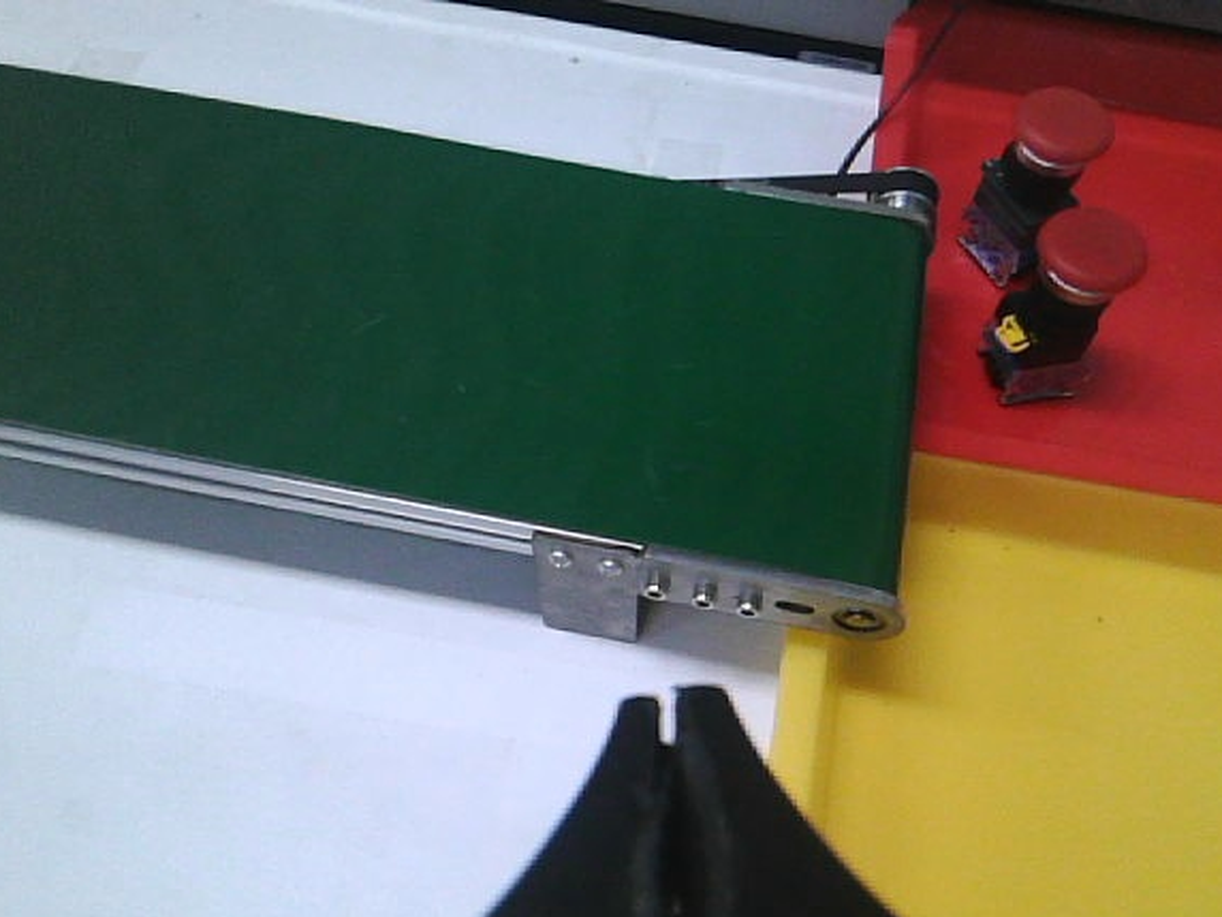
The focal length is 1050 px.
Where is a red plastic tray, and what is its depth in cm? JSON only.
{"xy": [1218, 396], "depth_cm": 43.7}
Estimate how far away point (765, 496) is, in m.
0.325
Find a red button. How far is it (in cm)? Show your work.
Position in the image: (1062, 122)
Edge pixels: (1017, 127), (1111, 127)
Apparent size = 1111 - 1017 = 94 px
True size ≈ 3.5 cm
Depth = focal length · true size / apparent size = 1050 · 3.5 / 94 = 39.1 cm
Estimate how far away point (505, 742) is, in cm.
35.5
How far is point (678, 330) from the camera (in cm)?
35.5
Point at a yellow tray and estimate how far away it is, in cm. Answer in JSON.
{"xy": [1090, 774], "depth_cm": 35.5}
